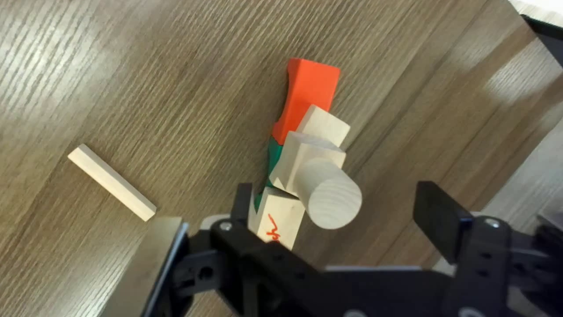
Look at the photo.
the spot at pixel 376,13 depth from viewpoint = 25.3 centimetres
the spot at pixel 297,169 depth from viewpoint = 18.8 centimetres
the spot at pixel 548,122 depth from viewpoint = 32.5 centimetres
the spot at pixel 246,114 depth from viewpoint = 25.2 centimetres
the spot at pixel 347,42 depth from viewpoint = 25.4 centimetres
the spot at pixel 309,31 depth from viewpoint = 24.5 centimetres
